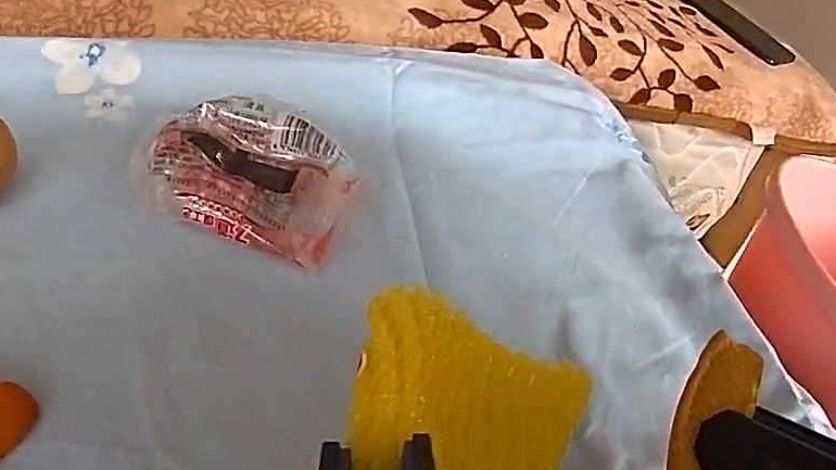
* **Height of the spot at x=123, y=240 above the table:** 0.0 centimetres
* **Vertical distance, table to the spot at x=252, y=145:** 2.2 centimetres
